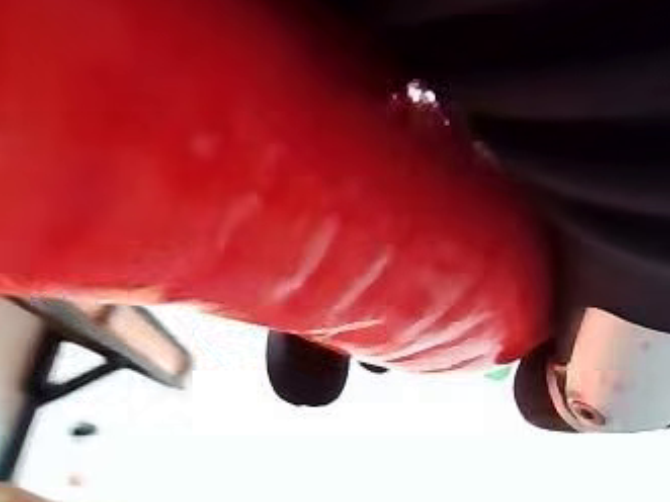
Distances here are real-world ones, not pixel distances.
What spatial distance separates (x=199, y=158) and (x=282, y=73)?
0.063 feet

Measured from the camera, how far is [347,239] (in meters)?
0.123

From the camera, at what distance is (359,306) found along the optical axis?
132 millimetres

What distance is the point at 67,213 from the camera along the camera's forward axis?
8.5 cm

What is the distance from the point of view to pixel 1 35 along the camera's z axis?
0.068 m

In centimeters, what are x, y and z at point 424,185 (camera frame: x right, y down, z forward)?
(1.8, -1.3, 13.3)

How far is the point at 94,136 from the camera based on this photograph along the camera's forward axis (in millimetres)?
83

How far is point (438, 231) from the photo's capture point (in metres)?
0.139

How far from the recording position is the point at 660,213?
0.384 feet

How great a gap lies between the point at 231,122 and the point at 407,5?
33 millimetres

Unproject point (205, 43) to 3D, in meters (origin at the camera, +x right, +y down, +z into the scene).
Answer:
(-0.018, -0.028, 0.089)

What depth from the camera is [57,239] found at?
87 mm

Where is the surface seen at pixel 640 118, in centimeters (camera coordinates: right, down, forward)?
(4.7, -2.0, 10.5)

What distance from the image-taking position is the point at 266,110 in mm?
101

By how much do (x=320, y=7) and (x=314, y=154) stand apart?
0.022 metres

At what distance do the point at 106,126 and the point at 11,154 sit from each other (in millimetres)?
13
